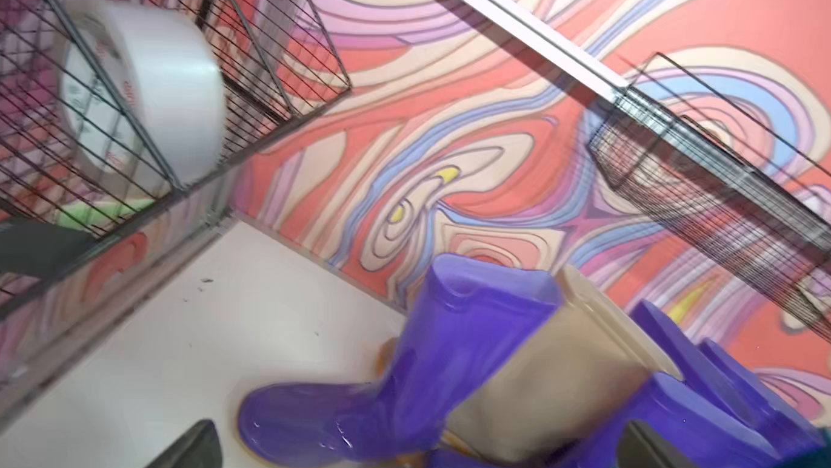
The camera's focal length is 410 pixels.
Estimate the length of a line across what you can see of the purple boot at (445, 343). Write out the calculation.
Actual size ≈ 32.0 cm
Opposite edges: (280, 464), (544, 272)
Size in pixels = √((544 − 280)² + (464 − 272)²) = 326 px
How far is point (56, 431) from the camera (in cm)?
35.5
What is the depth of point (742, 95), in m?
0.533
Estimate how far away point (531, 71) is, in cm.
55.7
